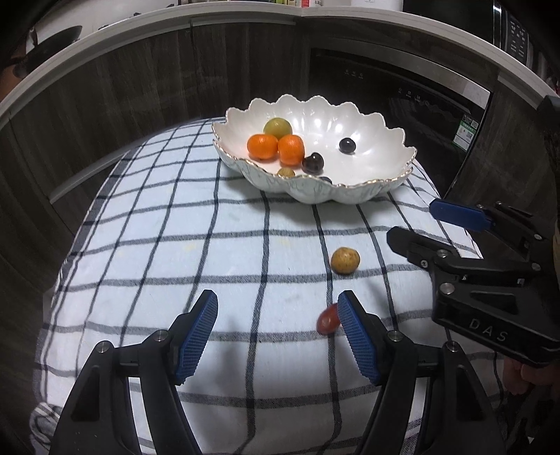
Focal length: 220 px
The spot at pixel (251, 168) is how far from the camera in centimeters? approximately 19.6 cm
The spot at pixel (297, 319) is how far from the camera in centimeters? approximately 17.0 cm
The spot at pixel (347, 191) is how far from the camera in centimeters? approximately 19.6 cm
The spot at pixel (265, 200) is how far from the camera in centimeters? approximately 26.0 cm
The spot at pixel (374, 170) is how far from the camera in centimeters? approximately 28.9 cm
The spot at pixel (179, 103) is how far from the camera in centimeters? approximately 49.8 cm
